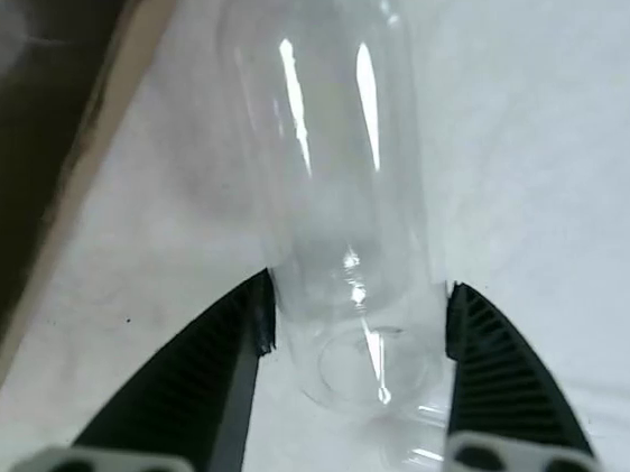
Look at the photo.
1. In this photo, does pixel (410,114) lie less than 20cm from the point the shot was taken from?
Yes
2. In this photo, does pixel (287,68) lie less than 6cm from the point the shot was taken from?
No
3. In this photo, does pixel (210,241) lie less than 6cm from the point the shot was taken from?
No
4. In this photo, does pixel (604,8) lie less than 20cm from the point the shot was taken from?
Yes
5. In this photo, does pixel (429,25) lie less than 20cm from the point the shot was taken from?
Yes
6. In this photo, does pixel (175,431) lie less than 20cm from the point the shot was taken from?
Yes
